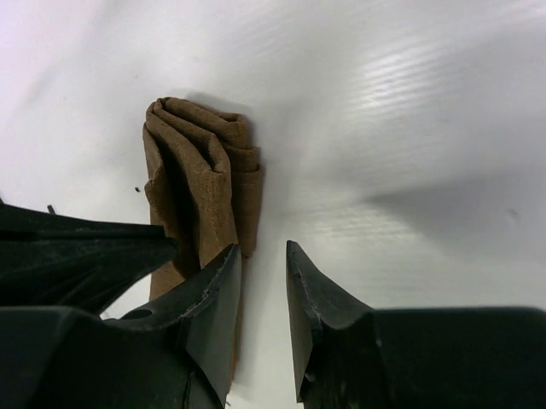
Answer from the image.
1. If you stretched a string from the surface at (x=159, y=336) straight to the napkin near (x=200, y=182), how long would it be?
about 133 millimetres
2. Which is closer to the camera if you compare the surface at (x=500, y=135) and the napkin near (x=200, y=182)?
the surface at (x=500, y=135)
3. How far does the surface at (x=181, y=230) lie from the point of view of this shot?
about 208 millimetres
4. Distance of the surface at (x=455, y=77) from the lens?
about 122 millimetres
